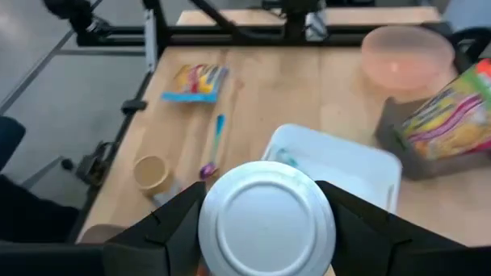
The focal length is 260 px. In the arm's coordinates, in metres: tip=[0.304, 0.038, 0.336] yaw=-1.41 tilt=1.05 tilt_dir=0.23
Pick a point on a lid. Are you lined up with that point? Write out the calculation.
Lid: pixel (267, 222)
Spot straight below the gripper: (258, 191)
Gap right in the image ≈ 0.002 m
Gap up in the image ≈ -0.021 m
Image right, in the arm's axes = (cos(yaw), sin(yaw)) = (cos(-1.41), sin(-1.41)) = (0.160, -0.987)
Image up, in the arm's axes = (-sin(yaw), cos(yaw)) = (0.987, 0.160)
Move = gap right × image right + gap up × image up = 0.002 × (0.160, -0.987) + (-0.021) × (0.987, 0.160) = (-0.020, -0.005) m
Goal = tip + move = (0.304, 0.038) + (-0.020, -0.005) = (0.284, 0.033) m
Length of the move = √((-0.020)² + (-0.005)²) = 0.021 m
Lined up (within 0.02 m)? 0.021 ≥ 0.02, so no
